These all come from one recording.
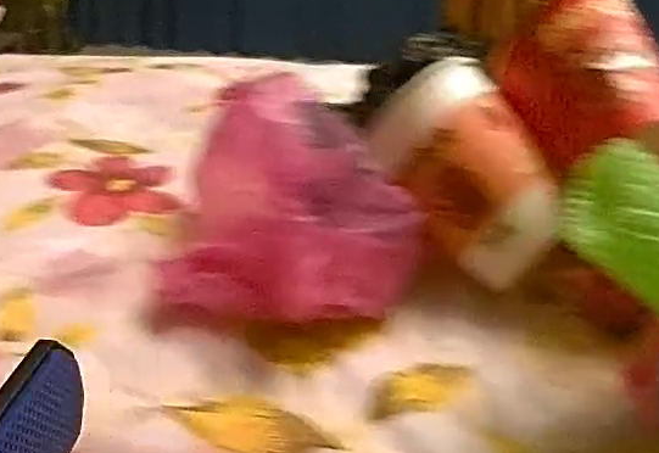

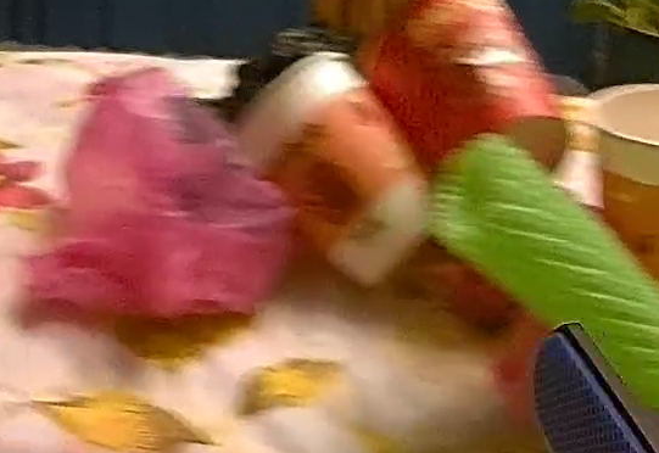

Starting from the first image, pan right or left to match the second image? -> right
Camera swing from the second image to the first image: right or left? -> left
